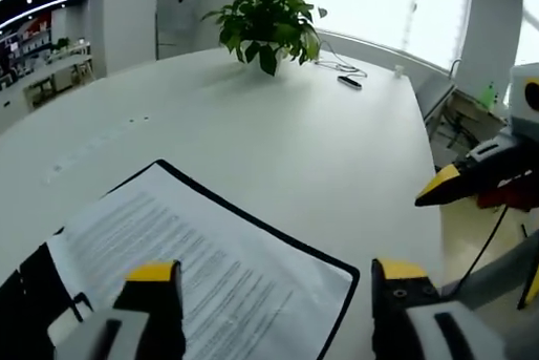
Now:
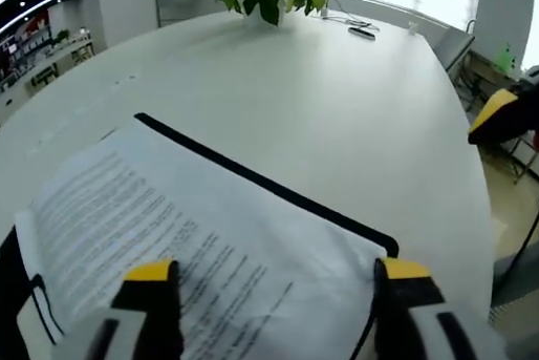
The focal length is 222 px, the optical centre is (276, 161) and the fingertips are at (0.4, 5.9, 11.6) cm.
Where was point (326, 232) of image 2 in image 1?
[311, 264]
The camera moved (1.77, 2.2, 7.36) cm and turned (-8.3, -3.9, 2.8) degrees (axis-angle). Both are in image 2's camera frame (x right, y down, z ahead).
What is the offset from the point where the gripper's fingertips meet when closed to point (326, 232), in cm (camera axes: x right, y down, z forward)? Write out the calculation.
Same point in image 1: (311, 264)
Lens distortion: small
With the camera's turn undone = (311, 264) rotated by (8.3, 3.9, -2.8) degrees = (328, 226)
Disparity in y = 226 - 232 = -6 px, too small to triangulate
Depth by eye: about 13.4 cm
Right of the camera: about 3.2 cm
Down from the camera: about 4.5 cm
From the fingertips = (right, down, depth) - fingertips = (3.2, 4.5, 13.4) - (0.4, 5.9, 11.6) = (2.8, -1.4, 1.8) cm
Between the fingers? no
